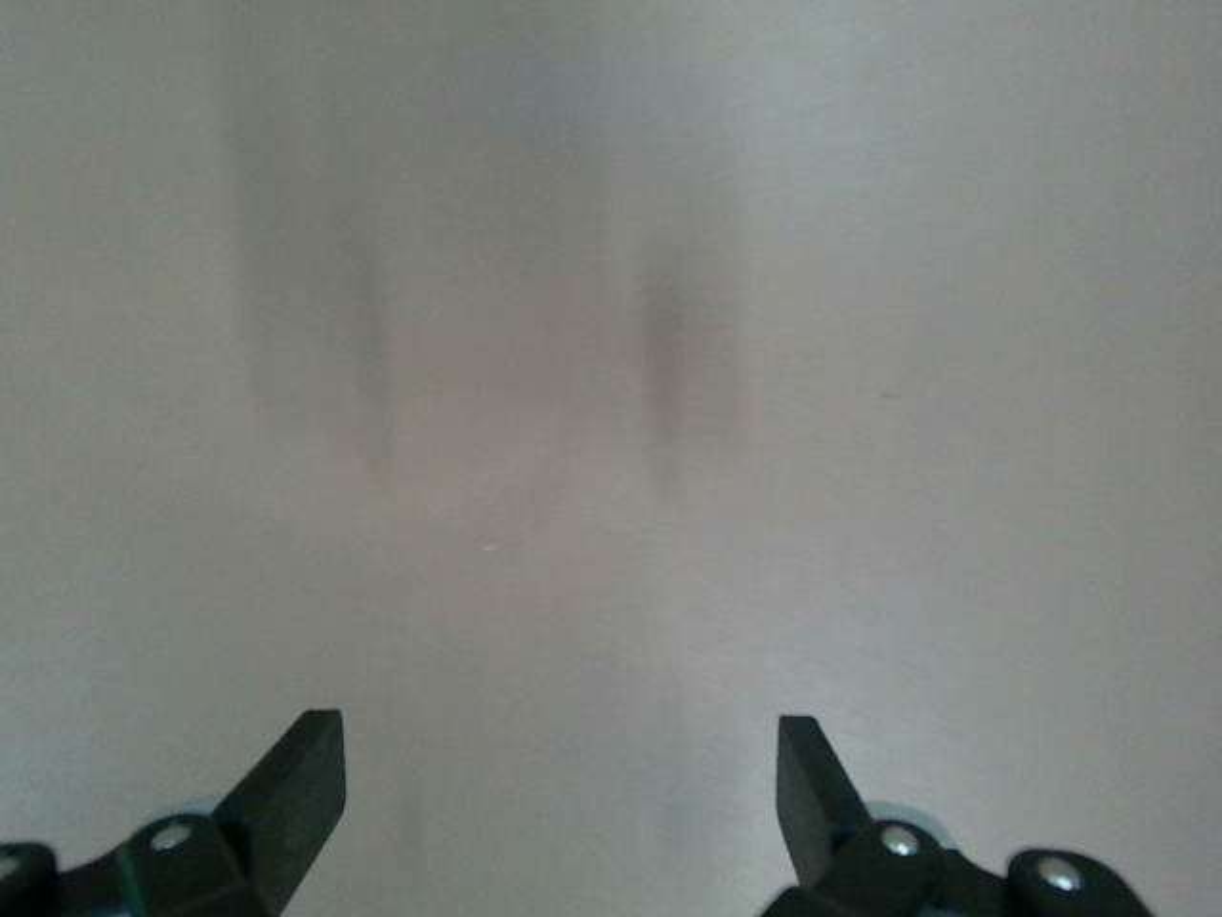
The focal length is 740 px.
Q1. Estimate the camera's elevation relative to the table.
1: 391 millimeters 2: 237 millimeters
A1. 2

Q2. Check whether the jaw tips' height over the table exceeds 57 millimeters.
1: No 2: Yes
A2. 2

